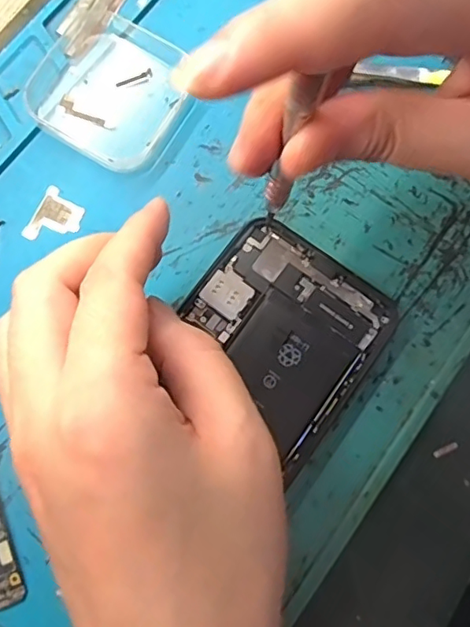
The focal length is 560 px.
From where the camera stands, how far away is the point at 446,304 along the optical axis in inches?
9.54

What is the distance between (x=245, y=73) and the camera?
0.381 feet

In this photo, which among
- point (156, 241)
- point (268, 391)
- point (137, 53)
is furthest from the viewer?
point (137, 53)

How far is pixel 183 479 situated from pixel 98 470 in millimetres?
21

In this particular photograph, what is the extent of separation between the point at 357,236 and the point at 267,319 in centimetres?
5.6

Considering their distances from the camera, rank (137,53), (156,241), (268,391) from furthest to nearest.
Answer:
(137,53), (268,391), (156,241)

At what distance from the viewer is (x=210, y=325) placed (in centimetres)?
22.9

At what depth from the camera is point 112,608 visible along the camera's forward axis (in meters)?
0.140

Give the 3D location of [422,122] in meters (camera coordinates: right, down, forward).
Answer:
(0.050, -0.053, 0.154)

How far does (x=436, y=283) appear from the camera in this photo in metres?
0.244

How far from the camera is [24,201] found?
0.778ft

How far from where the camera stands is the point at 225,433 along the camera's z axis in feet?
0.512

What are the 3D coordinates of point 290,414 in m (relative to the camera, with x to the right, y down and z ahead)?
(0.020, 0.038, 0.224)

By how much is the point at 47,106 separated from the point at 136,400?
6.52 inches

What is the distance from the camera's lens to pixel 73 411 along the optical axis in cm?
13.6

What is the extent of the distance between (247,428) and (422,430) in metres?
0.101

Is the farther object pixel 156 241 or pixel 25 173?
pixel 25 173

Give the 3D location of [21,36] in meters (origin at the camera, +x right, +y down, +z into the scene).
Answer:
(-0.102, -0.133, 0.247)

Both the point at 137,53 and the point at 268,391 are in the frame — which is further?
the point at 137,53

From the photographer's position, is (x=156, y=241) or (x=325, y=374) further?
(x=325, y=374)

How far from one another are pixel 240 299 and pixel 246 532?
0.342ft

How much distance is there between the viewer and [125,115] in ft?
0.809
